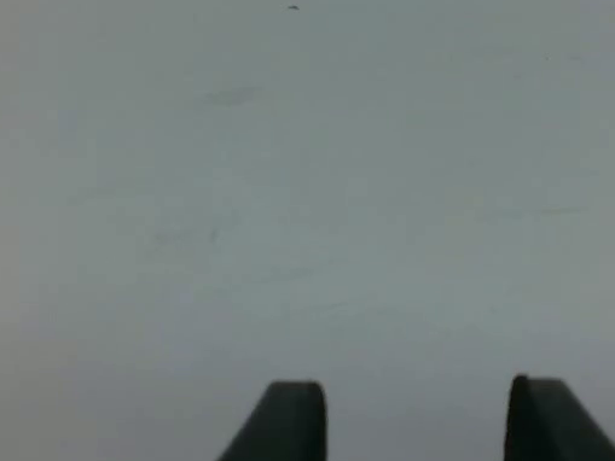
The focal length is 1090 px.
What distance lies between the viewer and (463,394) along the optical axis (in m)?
0.256

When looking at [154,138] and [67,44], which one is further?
[67,44]

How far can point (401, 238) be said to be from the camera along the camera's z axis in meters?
0.289

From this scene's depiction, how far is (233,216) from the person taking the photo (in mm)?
296

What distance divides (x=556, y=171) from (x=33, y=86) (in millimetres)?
159

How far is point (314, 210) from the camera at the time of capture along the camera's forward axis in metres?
0.297

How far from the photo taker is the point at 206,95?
33.1cm

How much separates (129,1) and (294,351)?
0.156 meters

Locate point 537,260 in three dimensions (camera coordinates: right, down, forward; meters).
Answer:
(0.060, 0.008, 0.283)

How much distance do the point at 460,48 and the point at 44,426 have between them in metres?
0.174

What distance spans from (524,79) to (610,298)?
88mm

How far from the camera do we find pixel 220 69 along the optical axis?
340 mm

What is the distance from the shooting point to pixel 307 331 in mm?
270

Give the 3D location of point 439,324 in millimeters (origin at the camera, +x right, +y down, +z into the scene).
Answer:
(33, 23, 269)

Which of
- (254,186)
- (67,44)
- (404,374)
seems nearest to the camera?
(404,374)

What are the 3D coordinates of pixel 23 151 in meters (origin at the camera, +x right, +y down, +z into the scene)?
(-0.081, -0.023, 0.317)

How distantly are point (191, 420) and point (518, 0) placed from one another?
0.190 m

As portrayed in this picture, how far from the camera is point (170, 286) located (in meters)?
0.281

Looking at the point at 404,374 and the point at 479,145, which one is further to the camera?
the point at 479,145

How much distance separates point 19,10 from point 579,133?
7.33 inches

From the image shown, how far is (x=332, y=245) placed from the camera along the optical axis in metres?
0.289

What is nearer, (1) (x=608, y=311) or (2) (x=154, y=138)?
(1) (x=608, y=311)

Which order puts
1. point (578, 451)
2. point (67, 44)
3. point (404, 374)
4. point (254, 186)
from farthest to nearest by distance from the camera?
point (67, 44)
point (254, 186)
point (404, 374)
point (578, 451)
